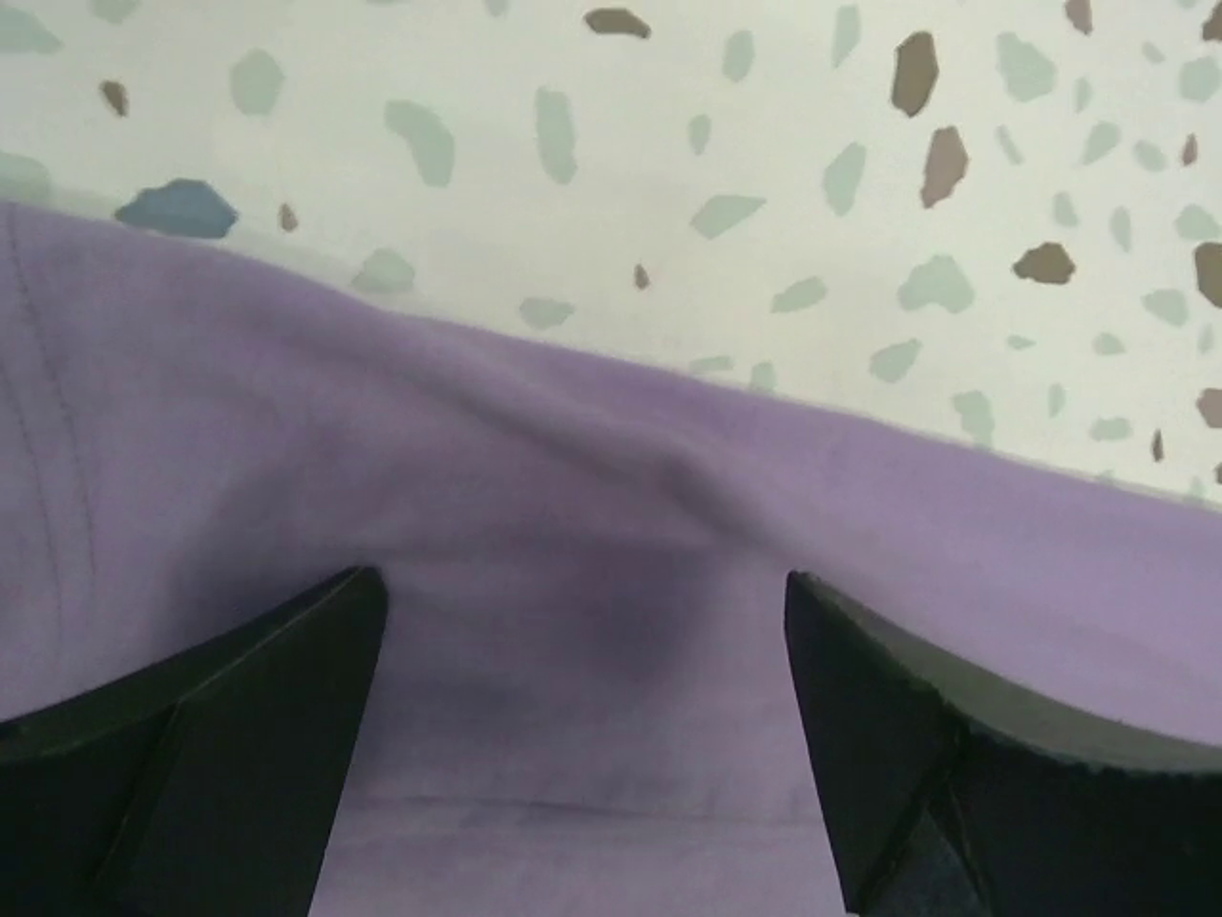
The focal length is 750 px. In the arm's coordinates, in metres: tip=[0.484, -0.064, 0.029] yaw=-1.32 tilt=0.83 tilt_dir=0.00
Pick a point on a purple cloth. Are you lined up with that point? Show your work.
Purple cloth: pixel (573, 497)
Spot straight below the gripper: (566, 573)
Error right in the picture ≈ 0.002 m
Error up in the picture ≈ 0.016 m
Picture right, in the arm's axes = (cos(yaw), sin(yaw)) = (cos(-1.32), sin(-1.32)) = (0.248, -0.969)
Picture up, in the arm's axes = (-sin(yaw), cos(yaw)) = (0.969, 0.248)
Move = error right × picture right + error up × picture up = 0.002 × (0.248, -0.969) + 0.016 × (0.969, 0.248) = (0.016, 0.002) m
New position = tip + move = (0.484, -0.064) + (0.016, 0.002) = (0.500, -0.062) m
Distance to move = √(0.016² + 0.002²) = 0.016 m
Lined up (within 0.02 m)? 0.016 < 0.02, so yes
